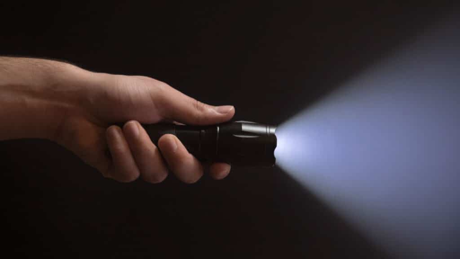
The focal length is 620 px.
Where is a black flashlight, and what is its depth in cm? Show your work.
Location: (223, 142)
Edge pixels: (147, 131), (275, 147)
Apparent size = √((275 − 147)² + (147 − 131)²) = 129 px
Physical size ≈ 9.6 cm
Depth = focal length × physical size / apparent size = 620 × 9.6 / 129 = 46.1 cm
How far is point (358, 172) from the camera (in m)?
0.602
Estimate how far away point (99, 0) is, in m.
0.613
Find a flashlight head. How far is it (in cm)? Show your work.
Location: (246, 144)
Edge pixels: (216, 141), (276, 146)
Apparent size = √((276 − 216)² + (146 − 141)²) = 60 px
Physical size ≈ 4.4 cm
Depth = focal length × physical size / apparent size = 620 × 4.4 / 60 = 45.5 cm
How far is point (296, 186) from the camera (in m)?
0.602
